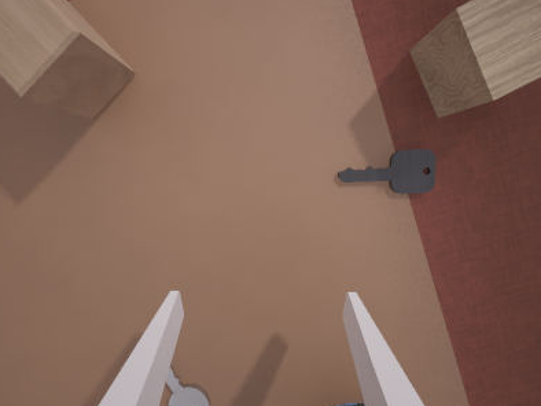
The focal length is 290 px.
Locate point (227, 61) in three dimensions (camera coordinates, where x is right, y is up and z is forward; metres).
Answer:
(-0.023, 0.074, 0.151)

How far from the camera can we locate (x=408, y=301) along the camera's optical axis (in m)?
0.164

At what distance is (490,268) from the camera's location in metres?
0.163

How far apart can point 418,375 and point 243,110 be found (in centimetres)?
18.1

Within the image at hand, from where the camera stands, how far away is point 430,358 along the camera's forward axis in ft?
0.551

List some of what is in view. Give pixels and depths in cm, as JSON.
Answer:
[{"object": "cube", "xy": [499, 43], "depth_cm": 11.4}, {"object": "key", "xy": [187, 399], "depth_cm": 16.7}, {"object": "block", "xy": [19, 25], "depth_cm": 10.5}]

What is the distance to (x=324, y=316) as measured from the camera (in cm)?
16.5

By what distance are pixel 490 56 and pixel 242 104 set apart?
4.26 inches

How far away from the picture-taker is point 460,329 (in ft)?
0.546

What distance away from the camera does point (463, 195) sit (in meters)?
0.159

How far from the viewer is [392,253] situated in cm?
16.2

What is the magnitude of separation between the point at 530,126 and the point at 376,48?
0.299ft

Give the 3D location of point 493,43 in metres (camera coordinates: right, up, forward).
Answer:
(0.086, 0.062, 0.114)

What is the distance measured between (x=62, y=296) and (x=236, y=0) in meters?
0.189

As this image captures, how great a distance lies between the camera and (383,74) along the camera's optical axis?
0.152 meters
